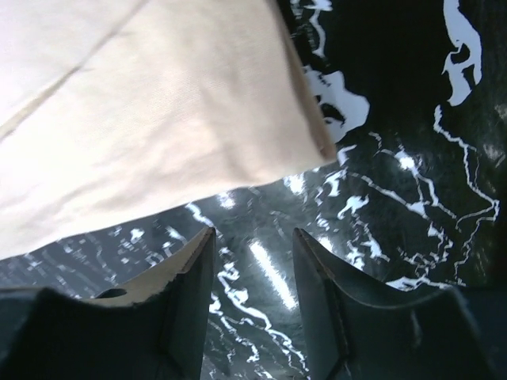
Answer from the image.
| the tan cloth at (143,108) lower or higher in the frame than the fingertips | higher |
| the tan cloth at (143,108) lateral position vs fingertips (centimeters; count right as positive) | -6.4 |
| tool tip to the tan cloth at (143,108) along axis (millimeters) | 74 |
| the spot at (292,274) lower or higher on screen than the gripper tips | lower |
